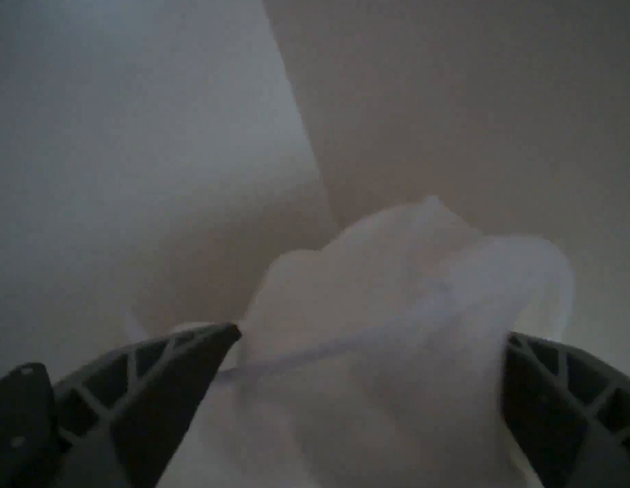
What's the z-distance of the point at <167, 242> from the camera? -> 0.390 m.
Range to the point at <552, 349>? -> 0.074 m.
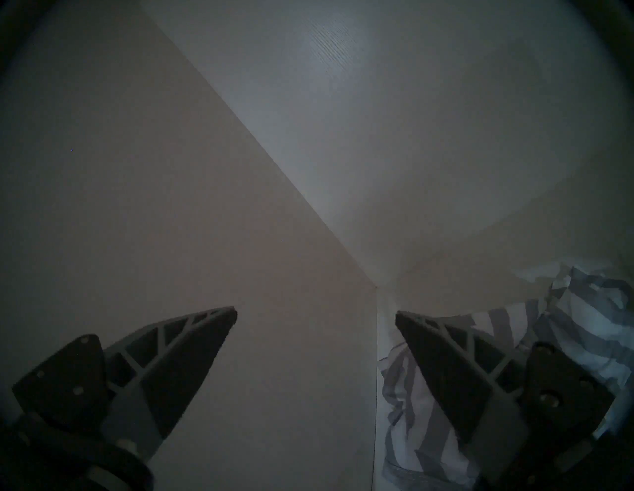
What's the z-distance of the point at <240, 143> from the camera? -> 0.389 m.
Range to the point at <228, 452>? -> 0.172 m.
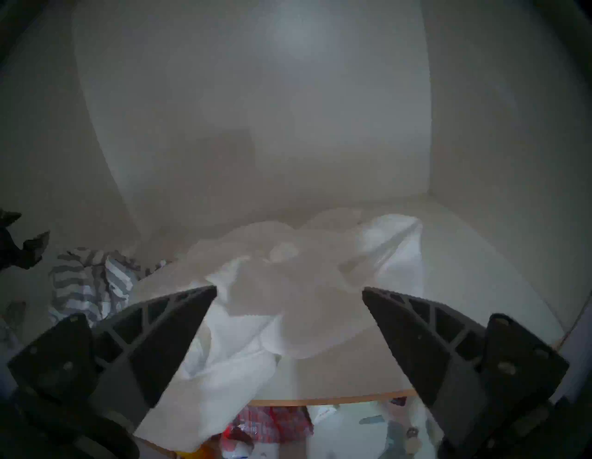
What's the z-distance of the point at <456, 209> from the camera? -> 0.495 m.
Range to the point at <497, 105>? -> 0.298 m.
